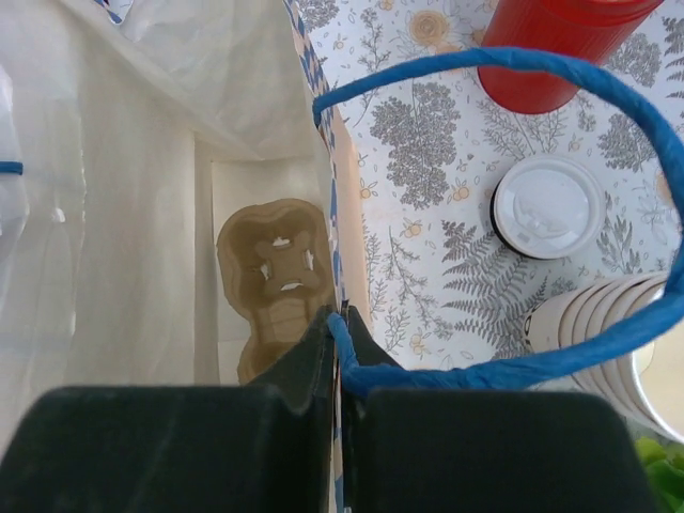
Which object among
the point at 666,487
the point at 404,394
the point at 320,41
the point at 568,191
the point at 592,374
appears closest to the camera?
the point at 404,394

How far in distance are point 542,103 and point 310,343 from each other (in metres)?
0.387

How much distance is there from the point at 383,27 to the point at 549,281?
0.309 meters

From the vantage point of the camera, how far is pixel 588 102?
1.347ft

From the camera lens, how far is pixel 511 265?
15.74 inches

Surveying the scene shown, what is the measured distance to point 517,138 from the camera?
16.25 inches

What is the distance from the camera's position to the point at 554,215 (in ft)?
1.215

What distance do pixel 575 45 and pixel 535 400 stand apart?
35.9 cm

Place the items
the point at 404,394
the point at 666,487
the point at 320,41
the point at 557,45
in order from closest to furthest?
the point at 404,394, the point at 666,487, the point at 557,45, the point at 320,41

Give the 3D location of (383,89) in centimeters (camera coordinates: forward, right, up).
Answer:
(42.9, 4.2, 17.6)

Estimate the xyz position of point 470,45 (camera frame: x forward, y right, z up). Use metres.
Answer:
(0.427, 0.132, 0.221)

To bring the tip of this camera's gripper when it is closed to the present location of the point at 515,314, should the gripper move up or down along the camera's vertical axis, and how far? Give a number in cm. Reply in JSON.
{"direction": "down", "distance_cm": 3.1}

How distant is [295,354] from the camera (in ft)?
0.320

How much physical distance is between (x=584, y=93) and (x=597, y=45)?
4.57 inches

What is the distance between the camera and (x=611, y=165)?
40.2 cm

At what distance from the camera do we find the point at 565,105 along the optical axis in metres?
0.412

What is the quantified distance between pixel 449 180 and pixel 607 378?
0.240 m

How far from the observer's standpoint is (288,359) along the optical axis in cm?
9.5

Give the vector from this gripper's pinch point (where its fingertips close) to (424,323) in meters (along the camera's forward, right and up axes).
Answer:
(0.252, 0.080, -0.040)

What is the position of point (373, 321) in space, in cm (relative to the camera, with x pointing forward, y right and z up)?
(40.5, 3.0, -5.8)

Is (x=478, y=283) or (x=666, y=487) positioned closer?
(x=666, y=487)

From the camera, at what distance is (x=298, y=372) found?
0.086 metres

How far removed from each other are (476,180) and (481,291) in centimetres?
10.9

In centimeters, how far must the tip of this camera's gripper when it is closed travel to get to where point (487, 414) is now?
11.7

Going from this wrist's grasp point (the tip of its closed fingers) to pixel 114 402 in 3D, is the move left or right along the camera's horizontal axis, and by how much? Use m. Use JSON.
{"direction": "left", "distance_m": 0.017}

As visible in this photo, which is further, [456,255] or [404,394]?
[456,255]

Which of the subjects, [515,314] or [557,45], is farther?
[515,314]
